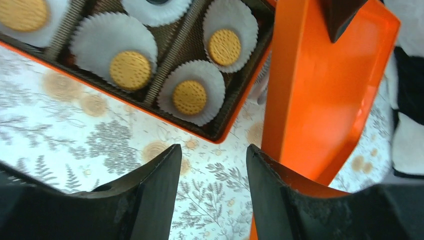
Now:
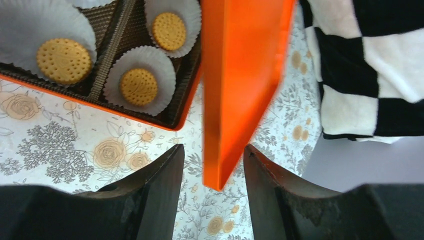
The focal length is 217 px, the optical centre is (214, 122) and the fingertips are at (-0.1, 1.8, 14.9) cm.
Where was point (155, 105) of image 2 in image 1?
[202, 116]
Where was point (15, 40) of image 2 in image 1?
[96, 52]
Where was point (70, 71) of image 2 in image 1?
[132, 79]
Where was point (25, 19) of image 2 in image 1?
[106, 36]
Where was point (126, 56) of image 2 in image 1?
[181, 69]
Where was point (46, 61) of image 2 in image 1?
[116, 69]
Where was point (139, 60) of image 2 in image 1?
[192, 73]
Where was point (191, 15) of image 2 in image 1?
[248, 32]
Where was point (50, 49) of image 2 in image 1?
[121, 60]
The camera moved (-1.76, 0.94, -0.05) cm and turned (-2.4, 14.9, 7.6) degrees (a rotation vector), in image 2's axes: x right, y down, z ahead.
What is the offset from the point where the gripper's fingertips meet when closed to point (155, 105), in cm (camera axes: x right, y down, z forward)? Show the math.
In image 1: (202, 116)
Lens distortion: small
Corrected for the turn = (202, 116) rotated by (2.4, -14.9, -7.6) degrees = (142, 112)
Parallax in x = 142 - 155 = -13 px
Pixels from centre = 142 - 214 = -72 px
Depth = (focal length * move right - pixels from centre * move ahead) / parallax = (217 * (-1.76) - (-72) * (-0.05)) / (-13) = (-381.92 - 3.6) / (-13) = -385.52 / (-13) = 29.7 cm
Right of the camera = (x - centre x) * depth / focal length = (155 - 214) * 29.7 / 217 = -8.1 cm
Down from the camera = (y - centre y) * depth / focal length = (105 - 122) * 29.7 / 217 = -2.3 cm
Offset = (right, down, depth) - fingertips = (-8.1, -2.3, 29.7) - (-0.1, 1.8, 14.9) = (-8.0, -4.1, 14.8) cm
Would closing now pinch that exact spot? no
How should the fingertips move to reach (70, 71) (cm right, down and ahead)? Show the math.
In image 1: (132, 79)
Lens distortion: small, but the point shifts too little to triangulate reliably
Depth ~ 22.6 cm
Right of the camera ~ -15.2 cm
Down from the camera ~ -5.4 cm
Offset = (right, down, depth) - fingertips = (-15.2, -5.4, 22.6) - (-0.1, 1.8, 14.9) = (-15.1, -7.2, 7.7) cm
Would closing now pinch that exact spot? no
